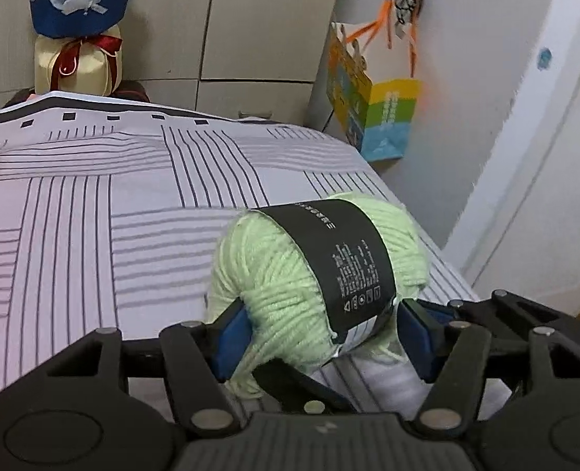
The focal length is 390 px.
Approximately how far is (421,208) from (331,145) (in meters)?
0.359

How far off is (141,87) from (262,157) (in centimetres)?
62.9

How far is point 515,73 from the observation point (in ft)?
1.600

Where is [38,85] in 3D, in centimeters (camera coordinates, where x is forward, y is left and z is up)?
(62.1, 51.3, 29.0)

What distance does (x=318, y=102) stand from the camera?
3.598 ft

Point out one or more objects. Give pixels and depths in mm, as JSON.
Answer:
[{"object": "pale green yarn skein", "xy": [310, 283], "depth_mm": 136}]

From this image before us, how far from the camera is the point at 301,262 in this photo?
139 millimetres

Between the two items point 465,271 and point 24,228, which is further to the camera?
point 465,271

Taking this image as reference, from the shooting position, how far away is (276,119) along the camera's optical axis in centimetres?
112.9

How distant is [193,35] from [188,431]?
98.1 centimetres

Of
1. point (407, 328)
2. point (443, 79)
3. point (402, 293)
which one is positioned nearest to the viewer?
point (407, 328)

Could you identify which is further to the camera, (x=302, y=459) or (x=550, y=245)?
(x=550, y=245)

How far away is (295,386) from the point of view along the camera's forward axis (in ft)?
0.433

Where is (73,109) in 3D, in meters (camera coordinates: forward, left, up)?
(0.388, 0.256, 0.142)

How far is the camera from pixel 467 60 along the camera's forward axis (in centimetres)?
57.4

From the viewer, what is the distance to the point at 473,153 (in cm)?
59.2

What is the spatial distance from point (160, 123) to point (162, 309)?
0.853 ft

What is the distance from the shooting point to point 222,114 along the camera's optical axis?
104.4 cm
